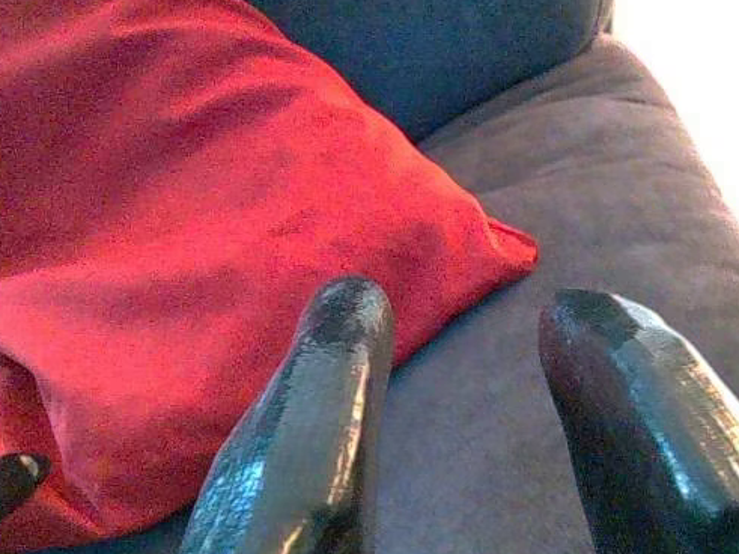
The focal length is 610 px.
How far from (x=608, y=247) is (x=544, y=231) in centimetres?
4.0

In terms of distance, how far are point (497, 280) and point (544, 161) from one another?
0.120 meters

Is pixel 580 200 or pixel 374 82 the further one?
pixel 374 82

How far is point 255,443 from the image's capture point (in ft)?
0.200

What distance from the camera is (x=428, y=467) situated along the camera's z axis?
0.281 meters

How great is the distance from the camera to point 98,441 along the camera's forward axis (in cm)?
31.9

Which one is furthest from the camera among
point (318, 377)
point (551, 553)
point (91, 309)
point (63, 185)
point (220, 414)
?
point (63, 185)

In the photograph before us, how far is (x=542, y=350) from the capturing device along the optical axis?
10.2 cm

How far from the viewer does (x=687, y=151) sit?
15.87 inches

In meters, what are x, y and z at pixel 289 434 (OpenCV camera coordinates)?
(-0.008, 0.016, 0.061)

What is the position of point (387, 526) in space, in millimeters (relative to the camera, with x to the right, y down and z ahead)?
(8, 114, 277)

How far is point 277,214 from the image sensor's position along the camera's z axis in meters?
0.341

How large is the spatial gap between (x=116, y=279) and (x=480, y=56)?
12.47 inches

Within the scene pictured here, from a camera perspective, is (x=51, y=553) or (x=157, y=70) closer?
(x=51, y=553)

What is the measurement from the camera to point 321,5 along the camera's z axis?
1.568ft

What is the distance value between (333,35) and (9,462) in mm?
370

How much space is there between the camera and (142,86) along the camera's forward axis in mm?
418

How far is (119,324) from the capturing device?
0.360 m

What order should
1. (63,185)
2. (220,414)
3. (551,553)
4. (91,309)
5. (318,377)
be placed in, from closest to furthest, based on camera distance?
(318,377) < (551,553) < (220,414) < (91,309) < (63,185)

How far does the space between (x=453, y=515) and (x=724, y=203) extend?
259mm

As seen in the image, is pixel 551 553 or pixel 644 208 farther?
pixel 644 208

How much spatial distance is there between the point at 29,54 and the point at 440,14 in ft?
0.991

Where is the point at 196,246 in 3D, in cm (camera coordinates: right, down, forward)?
(-10.1, -1.8, 35.7)
